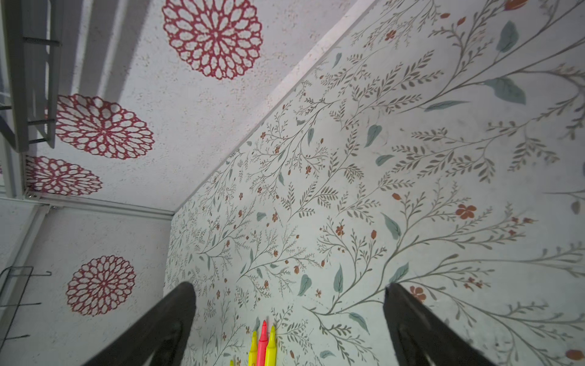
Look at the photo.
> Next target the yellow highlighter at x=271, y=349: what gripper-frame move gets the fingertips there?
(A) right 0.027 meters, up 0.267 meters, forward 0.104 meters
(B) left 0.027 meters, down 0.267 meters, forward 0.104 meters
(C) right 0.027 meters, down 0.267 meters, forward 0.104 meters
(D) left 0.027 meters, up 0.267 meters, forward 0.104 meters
B
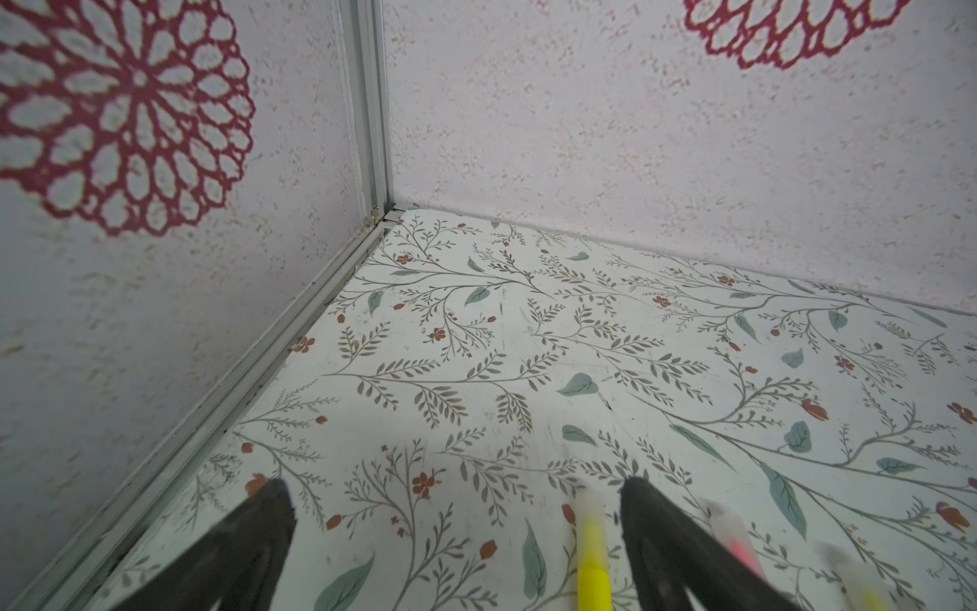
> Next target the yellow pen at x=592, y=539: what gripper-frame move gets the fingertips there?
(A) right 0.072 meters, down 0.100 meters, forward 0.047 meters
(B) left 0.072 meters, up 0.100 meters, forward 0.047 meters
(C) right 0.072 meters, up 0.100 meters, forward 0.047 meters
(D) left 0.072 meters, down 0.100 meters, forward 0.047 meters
A
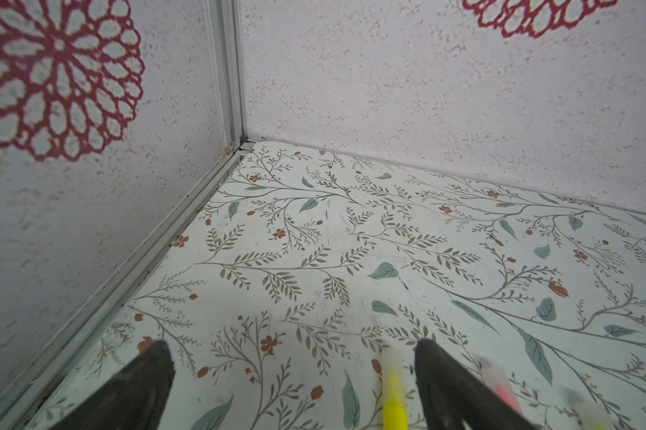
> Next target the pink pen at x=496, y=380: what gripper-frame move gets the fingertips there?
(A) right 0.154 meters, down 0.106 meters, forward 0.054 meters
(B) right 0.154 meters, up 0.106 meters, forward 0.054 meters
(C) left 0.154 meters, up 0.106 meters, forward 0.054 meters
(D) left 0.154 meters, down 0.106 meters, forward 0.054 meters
A
